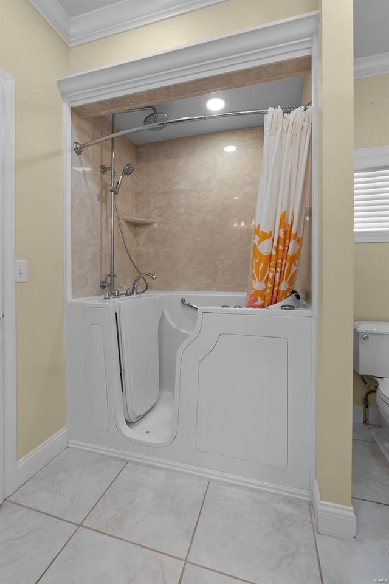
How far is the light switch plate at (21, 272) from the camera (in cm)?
134.3
